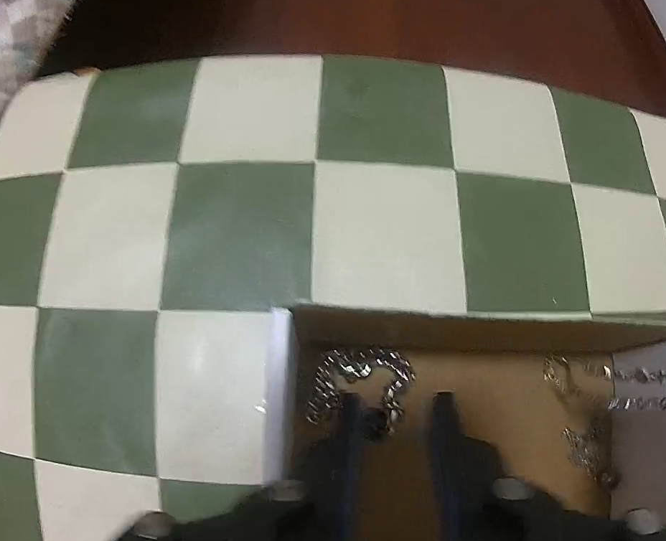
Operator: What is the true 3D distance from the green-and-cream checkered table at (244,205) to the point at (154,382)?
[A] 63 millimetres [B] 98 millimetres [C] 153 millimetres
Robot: B
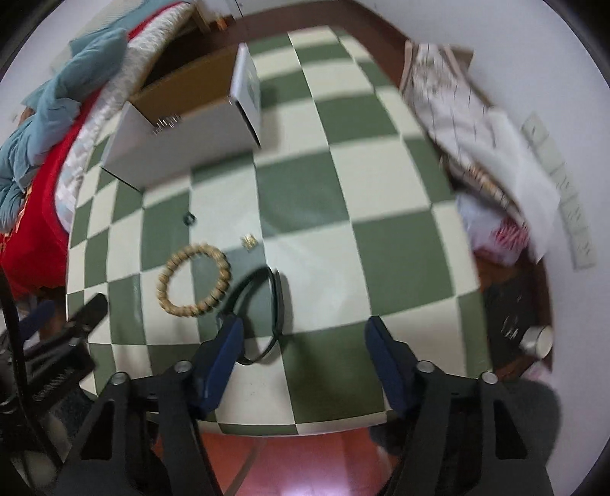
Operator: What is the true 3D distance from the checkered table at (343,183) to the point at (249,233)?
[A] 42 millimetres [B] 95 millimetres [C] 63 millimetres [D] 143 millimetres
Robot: B
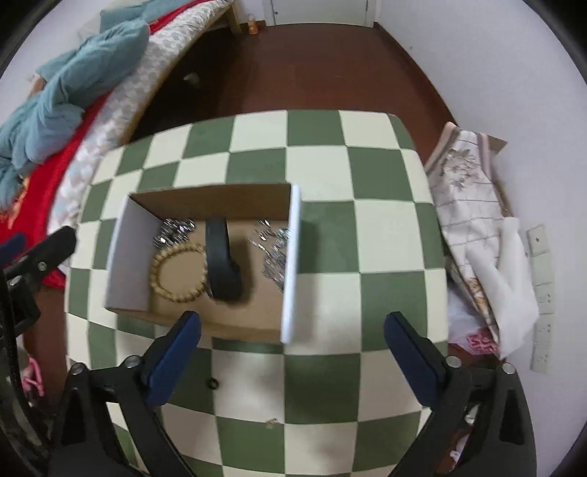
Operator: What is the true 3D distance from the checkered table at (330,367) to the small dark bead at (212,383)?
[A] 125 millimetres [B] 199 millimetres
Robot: A
